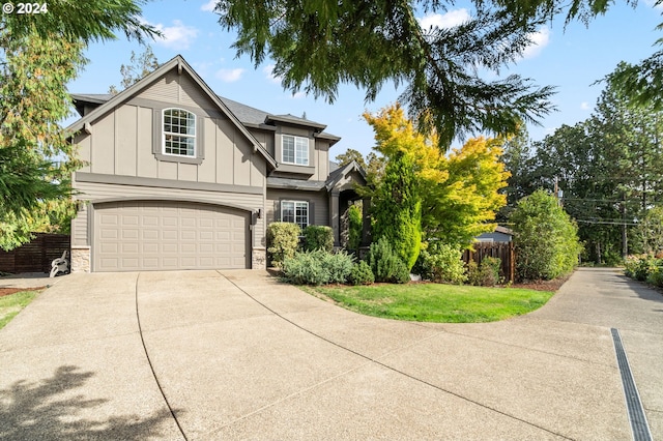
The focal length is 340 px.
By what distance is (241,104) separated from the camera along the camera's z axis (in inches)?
728

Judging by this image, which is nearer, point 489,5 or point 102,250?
point 489,5

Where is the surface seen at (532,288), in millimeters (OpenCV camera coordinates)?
(7096, 2390, 11922)

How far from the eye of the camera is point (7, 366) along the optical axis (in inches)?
148

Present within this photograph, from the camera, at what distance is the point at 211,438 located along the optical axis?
2555mm

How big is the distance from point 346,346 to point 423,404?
64.6 inches

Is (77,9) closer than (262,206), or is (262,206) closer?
(77,9)

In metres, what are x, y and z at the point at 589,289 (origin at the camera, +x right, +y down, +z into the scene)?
(9.16, 2.44, 12.00)

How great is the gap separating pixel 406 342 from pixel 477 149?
950 cm

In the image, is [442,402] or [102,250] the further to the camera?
[102,250]

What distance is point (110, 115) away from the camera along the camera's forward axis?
440 inches

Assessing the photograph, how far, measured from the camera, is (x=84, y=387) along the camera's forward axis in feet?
10.8

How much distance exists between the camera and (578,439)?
2592mm

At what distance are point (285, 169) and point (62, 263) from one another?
8951 mm

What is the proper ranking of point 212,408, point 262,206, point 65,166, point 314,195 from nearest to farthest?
point 212,408
point 65,166
point 262,206
point 314,195

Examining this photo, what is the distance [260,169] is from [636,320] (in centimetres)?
1184

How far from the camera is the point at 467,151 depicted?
12.4m

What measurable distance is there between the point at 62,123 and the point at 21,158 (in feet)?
29.7

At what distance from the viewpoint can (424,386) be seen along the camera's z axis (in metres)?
3.40

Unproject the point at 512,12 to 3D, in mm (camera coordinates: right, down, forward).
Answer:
(1258, -1445, 2355)

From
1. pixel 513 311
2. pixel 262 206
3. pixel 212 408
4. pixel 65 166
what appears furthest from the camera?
pixel 262 206

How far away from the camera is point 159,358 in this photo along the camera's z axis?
159 inches

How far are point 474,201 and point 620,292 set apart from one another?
5.49m
